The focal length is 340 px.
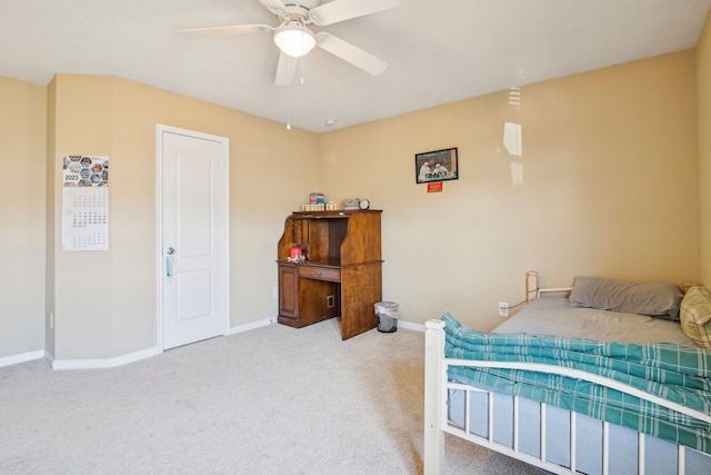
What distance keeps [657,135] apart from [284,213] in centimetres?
372

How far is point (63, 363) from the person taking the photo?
9.43 feet

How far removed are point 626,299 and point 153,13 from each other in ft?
12.3

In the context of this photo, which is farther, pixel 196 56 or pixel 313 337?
pixel 313 337

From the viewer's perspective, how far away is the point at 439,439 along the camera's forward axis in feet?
4.67

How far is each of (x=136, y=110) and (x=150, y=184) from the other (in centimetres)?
66

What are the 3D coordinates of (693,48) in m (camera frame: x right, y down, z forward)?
(2.50, -1.39, 2.48)

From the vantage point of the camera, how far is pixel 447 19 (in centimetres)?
213

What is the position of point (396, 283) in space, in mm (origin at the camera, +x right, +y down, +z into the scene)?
(490, 551, 4074)

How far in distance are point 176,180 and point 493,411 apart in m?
3.30

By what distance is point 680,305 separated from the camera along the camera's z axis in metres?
2.26

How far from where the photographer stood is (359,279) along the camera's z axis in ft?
12.5

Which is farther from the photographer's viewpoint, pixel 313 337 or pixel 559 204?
pixel 313 337

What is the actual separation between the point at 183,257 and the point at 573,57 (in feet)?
12.7

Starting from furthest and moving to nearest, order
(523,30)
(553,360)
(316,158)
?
(316,158) → (523,30) → (553,360)

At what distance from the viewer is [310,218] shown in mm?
4301

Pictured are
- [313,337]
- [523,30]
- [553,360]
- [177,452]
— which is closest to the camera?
[553,360]

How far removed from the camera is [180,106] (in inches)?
132

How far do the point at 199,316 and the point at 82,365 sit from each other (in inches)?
38.8

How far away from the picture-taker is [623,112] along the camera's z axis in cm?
273

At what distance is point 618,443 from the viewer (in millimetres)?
1095

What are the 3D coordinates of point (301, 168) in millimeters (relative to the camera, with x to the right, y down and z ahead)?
(-732, -936, 4578)

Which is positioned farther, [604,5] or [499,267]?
[499,267]
